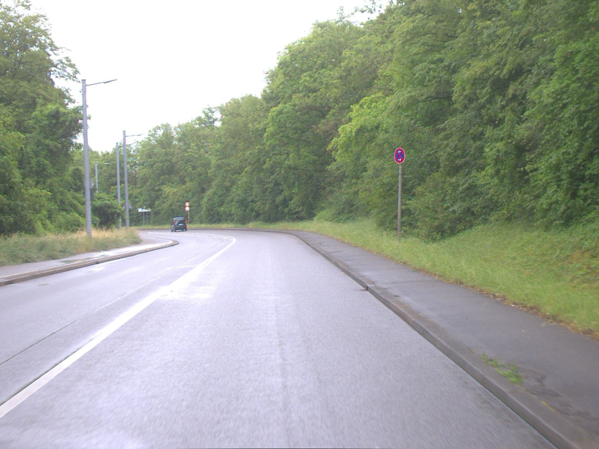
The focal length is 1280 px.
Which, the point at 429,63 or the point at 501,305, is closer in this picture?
the point at 501,305

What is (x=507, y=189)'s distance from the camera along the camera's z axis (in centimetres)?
3469

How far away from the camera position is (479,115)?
1562 inches

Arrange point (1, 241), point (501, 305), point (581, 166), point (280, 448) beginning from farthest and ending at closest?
1. point (1, 241)
2. point (581, 166)
3. point (501, 305)
4. point (280, 448)

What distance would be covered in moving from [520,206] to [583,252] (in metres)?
12.0

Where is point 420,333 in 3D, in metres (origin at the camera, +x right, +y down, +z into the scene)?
(1.41, 1.26, 14.92)

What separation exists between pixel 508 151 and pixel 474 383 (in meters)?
23.3

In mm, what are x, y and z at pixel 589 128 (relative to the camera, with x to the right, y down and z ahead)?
(6287, -2077, 27875)

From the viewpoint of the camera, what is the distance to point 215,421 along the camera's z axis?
29.7ft

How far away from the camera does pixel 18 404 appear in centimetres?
990

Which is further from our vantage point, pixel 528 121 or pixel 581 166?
pixel 528 121

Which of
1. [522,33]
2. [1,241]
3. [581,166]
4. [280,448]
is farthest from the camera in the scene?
[1,241]

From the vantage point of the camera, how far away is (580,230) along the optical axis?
28.3m

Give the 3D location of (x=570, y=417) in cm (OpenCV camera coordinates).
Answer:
(181, 128, 861)

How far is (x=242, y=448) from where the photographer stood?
8086 millimetres

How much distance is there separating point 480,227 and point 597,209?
1293 centimetres

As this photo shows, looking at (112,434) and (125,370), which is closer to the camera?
(112,434)

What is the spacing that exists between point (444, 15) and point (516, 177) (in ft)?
57.7

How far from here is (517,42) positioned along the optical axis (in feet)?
105

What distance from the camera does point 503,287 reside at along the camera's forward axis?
1855cm

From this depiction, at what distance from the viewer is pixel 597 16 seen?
1060 inches

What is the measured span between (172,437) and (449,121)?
124 feet

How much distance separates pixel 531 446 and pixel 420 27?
38063 millimetres
